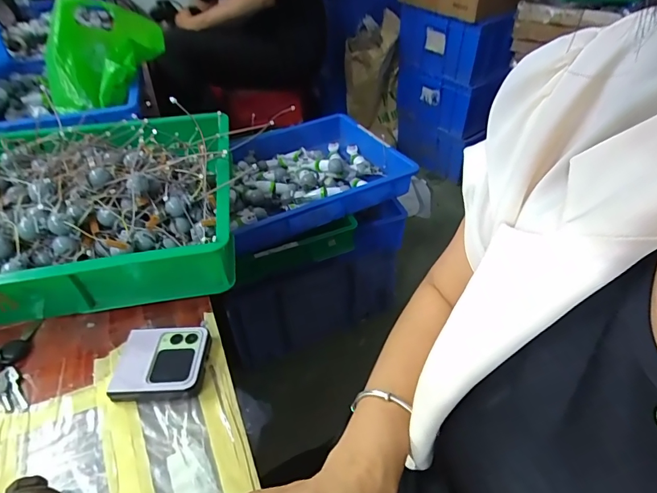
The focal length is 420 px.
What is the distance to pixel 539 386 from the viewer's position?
0.701 feet

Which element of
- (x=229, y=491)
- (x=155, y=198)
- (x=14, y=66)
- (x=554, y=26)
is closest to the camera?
(x=229, y=491)

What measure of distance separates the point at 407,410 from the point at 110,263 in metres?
0.343

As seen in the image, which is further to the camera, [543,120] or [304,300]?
[304,300]

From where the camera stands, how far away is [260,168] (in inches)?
42.91

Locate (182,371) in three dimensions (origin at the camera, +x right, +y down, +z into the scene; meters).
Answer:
(-0.146, 0.125, 0.415)

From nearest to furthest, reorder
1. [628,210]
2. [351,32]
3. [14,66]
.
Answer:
[628,210] → [14,66] → [351,32]

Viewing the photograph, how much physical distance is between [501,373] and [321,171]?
858 millimetres

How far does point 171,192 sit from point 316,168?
1.774 ft

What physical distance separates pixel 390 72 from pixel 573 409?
2438 mm

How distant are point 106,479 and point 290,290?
78.9 cm

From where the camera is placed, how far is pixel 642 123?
19.5 centimetres

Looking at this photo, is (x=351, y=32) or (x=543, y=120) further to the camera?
(x=351, y=32)

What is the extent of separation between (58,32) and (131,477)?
100.2 cm

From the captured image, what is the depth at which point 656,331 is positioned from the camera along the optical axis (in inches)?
7.02

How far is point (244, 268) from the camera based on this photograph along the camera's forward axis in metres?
0.849

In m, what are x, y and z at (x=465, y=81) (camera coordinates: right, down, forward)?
(0.663, -0.797, 2.017)

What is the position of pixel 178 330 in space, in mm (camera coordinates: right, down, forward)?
(-164, 91, 452)

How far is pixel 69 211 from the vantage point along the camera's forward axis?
0.509m

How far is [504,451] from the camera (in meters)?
0.227

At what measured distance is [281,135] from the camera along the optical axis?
3.890ft

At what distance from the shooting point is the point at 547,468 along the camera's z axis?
20.7 centimetres

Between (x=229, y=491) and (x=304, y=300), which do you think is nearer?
(x=229, y=491)
